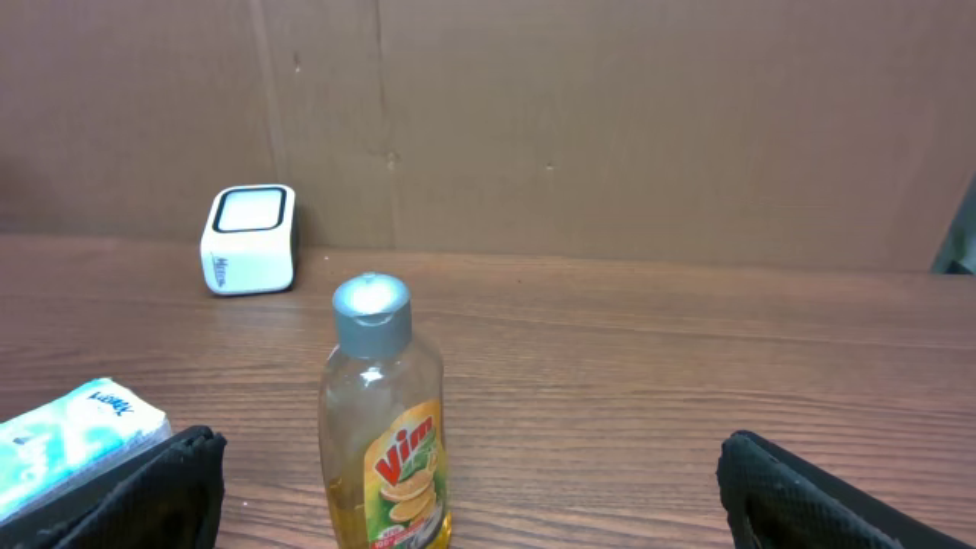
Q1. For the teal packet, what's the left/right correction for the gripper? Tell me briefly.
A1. For the teal packet: 6.3 inches left.

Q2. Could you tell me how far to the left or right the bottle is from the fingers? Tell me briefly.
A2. 1.7 inches left, approximately.

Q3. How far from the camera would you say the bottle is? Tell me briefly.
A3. Its depth is about 8.1 inches.

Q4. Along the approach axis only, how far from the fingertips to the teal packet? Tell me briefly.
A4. 3.2 inches ahead.

